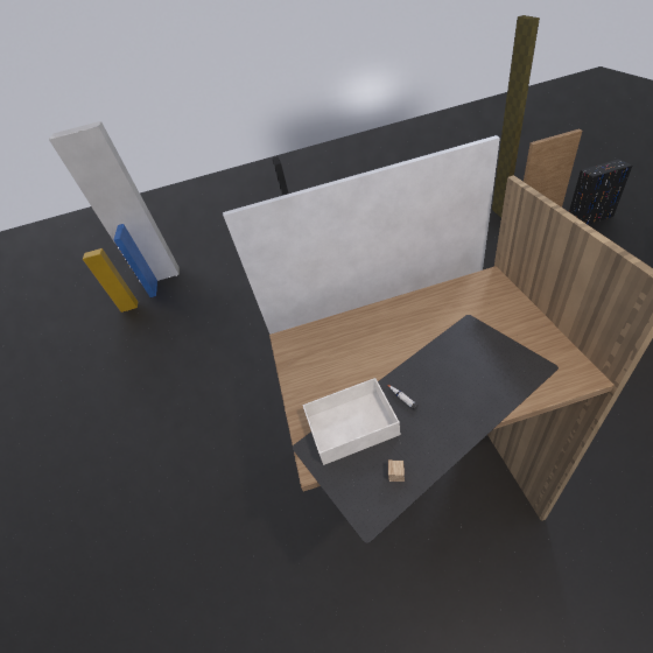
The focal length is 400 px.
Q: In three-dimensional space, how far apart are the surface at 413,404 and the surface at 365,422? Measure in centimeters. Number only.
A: 13.6
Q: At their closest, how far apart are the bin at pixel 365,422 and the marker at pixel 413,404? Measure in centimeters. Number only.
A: 3.3
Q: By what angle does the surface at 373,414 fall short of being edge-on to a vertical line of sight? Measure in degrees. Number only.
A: 90
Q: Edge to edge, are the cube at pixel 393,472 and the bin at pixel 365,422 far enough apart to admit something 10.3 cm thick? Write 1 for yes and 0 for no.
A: 0
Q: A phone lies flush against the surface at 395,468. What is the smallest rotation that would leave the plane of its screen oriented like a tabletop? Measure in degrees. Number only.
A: 1
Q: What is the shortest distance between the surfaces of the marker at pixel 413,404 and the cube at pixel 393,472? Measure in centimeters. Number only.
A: 15.9
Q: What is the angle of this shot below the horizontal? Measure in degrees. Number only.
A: 44
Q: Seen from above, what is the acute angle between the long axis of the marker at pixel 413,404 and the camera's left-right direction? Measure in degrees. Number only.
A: 52
